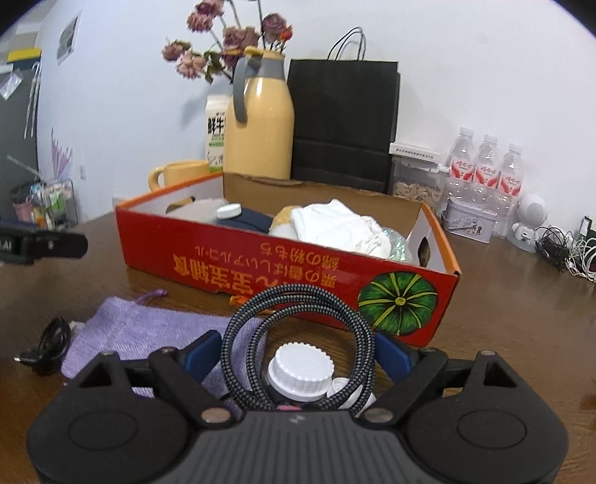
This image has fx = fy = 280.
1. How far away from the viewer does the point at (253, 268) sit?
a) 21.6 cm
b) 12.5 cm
a
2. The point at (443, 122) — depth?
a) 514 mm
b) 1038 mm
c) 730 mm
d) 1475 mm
a
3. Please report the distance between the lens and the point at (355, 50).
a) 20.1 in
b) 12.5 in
a
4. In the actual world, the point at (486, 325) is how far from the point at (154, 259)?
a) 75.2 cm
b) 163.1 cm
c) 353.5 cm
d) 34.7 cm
d
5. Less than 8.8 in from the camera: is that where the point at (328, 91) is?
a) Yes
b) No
b
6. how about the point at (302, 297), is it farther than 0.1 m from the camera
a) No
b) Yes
b
